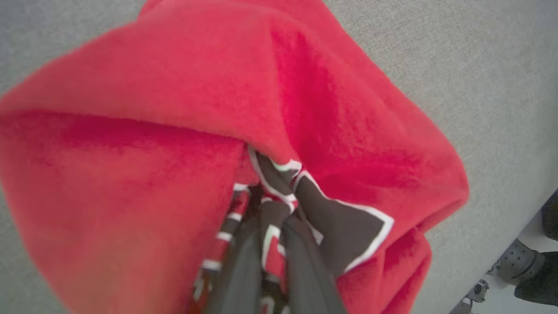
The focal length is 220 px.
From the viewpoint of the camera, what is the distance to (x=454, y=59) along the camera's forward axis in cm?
17.2

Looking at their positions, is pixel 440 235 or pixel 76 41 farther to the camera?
pixel 440 235

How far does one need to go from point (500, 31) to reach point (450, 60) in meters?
0.080

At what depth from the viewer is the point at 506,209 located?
197 mm

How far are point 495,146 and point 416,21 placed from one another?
13.1 centimetres

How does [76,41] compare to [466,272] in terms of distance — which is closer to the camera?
[76,41]

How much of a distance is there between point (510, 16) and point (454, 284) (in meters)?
0.257

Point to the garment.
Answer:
(171,130)

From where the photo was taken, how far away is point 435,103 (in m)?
0.166

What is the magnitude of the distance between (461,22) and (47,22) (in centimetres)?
29.9

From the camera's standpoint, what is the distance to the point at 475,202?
18.3 centimetres

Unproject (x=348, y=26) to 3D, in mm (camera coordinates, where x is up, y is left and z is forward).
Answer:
(91, -49, 149)

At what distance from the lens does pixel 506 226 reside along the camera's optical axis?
0.198m

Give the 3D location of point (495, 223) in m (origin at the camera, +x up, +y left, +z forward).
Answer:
(-0.061, -0.199, 0.193)

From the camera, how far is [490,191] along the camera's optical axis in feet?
0.618

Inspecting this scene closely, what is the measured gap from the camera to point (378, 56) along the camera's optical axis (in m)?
0.153

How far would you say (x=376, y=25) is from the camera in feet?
0.504

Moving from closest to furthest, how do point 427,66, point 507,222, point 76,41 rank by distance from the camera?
point 76,41
point 427,66
point 507,222
